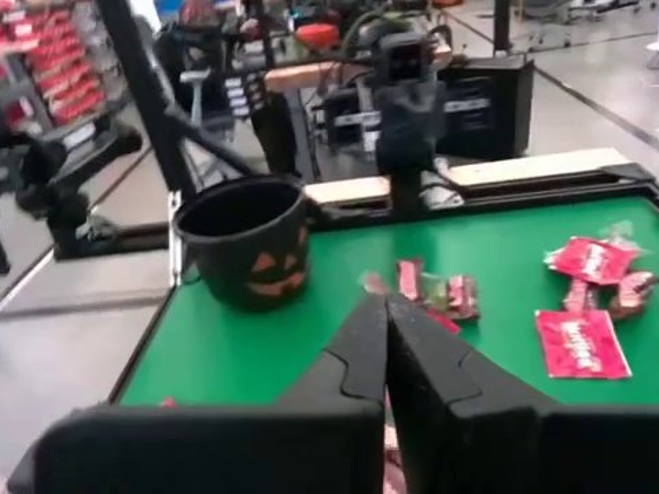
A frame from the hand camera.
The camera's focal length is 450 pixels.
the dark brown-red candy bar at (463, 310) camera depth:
50cm.
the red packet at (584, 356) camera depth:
45cm.
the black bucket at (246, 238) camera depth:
50cm.
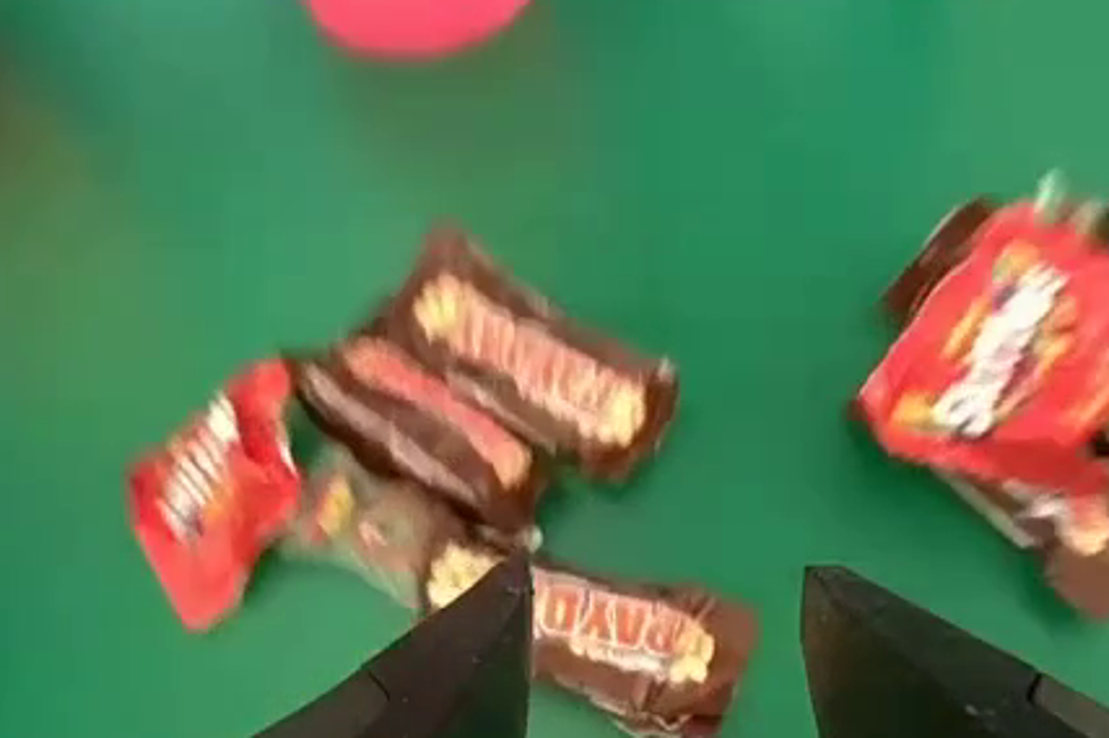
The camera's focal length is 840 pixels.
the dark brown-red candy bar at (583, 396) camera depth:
25cm.
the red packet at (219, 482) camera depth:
25cm.
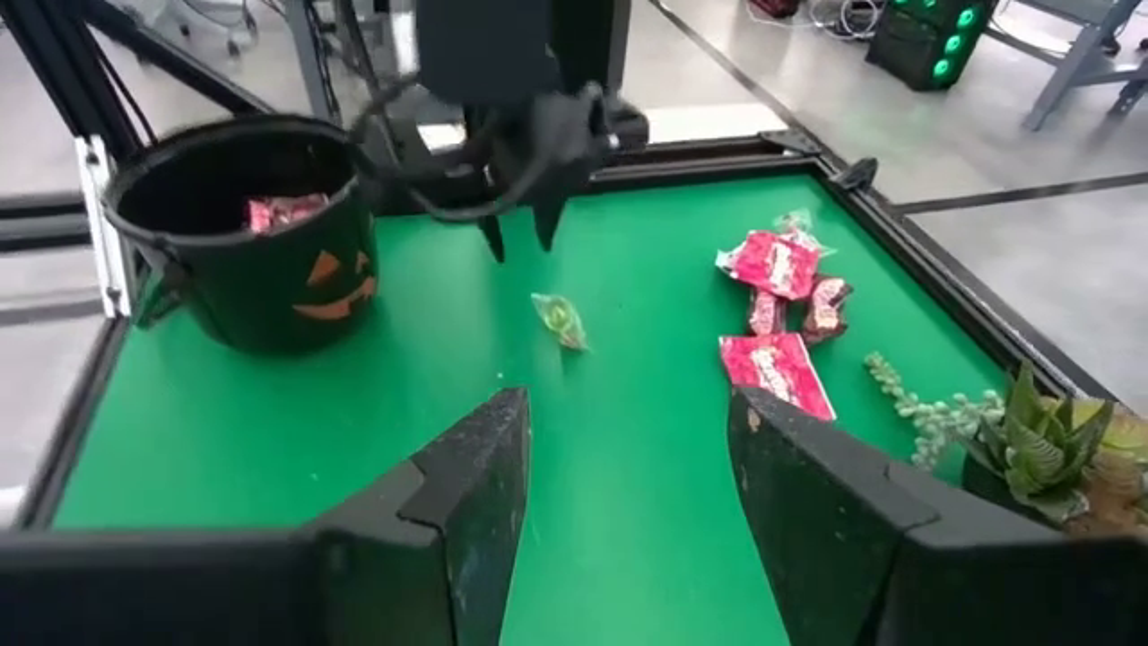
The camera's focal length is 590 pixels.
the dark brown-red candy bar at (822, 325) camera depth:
49cm.
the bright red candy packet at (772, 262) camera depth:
53cm.
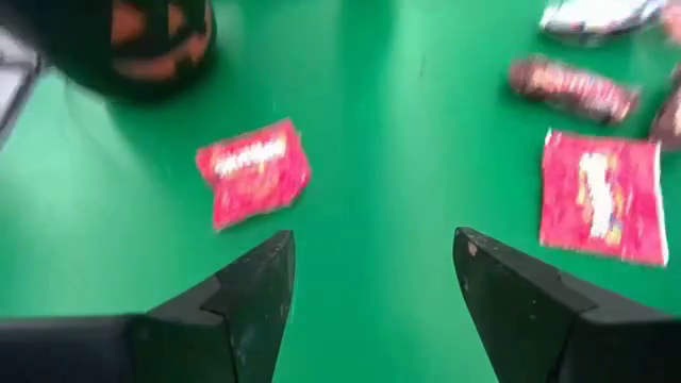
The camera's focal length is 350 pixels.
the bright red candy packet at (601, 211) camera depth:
23cm.
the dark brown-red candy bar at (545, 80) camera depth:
27cm.
